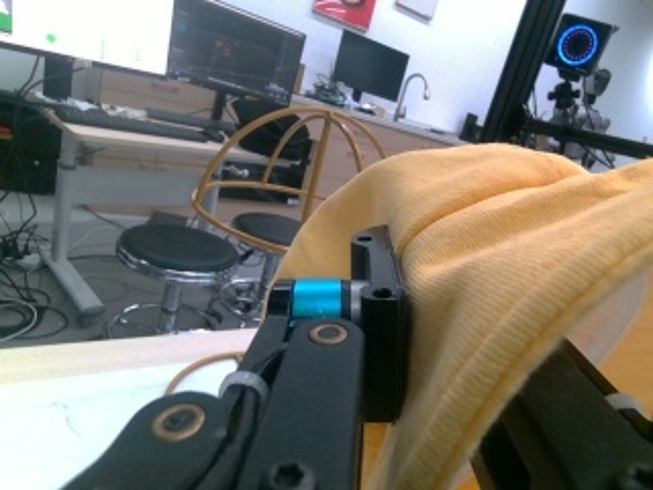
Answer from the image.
**From where this photo was taken, how far away is the spot at pixel [147, 280]?**
I'd say 1.85 m.

**Can you estimate how far the spot at pixel [147, 280] is from the spot at pixel [31, 329]?**
approx 0.50 m

**depth of the spot at pixel [209, 43]**
1.73 m, roughly.

